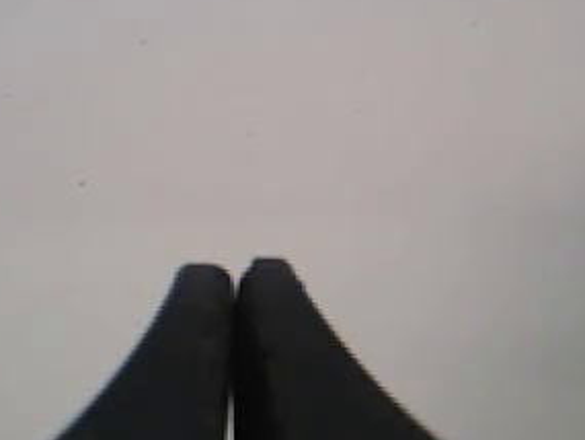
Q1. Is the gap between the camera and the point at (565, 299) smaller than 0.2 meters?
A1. Nope.

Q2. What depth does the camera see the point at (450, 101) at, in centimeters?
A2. Roughly 50.7 centimeters from the viewpoint.

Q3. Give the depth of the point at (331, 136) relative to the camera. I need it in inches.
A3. Close to 19.1 inches.

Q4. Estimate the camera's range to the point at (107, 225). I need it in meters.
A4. Looks like 0.434 meters.

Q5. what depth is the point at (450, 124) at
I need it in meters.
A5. 0.490 meters from the camera.

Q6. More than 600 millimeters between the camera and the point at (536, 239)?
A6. Nope.

